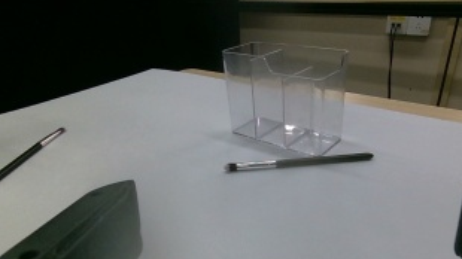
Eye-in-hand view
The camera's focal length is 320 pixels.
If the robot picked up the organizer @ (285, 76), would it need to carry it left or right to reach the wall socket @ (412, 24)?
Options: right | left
right
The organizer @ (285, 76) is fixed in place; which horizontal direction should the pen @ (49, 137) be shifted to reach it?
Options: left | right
right
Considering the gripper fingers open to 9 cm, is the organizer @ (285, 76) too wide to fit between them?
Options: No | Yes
Yes
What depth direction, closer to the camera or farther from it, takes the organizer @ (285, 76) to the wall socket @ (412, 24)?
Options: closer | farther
farther
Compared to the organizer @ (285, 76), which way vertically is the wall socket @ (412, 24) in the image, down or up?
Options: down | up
up
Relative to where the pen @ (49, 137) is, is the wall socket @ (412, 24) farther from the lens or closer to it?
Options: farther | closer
farther
